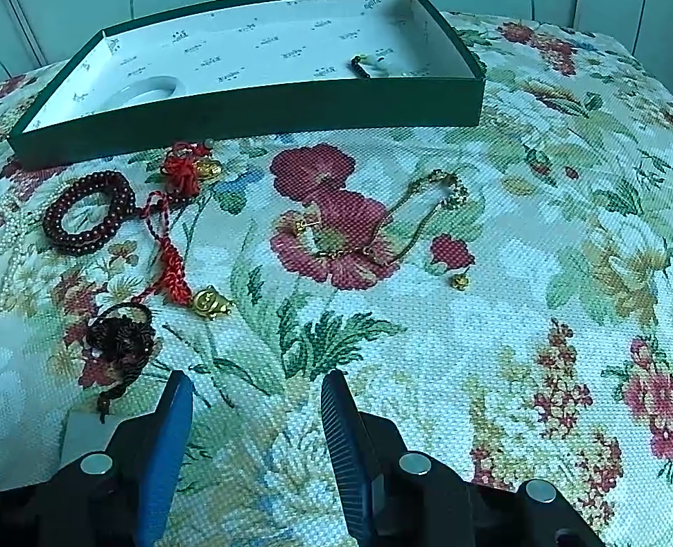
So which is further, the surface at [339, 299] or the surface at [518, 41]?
The surface at [518, 41]

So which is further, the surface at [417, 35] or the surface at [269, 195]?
The surface at [417, 35]

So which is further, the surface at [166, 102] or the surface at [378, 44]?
The surface at [378, 44]

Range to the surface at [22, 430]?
~143 mm

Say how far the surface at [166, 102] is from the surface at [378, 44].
~196 mm

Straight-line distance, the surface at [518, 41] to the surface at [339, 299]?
~343 mm

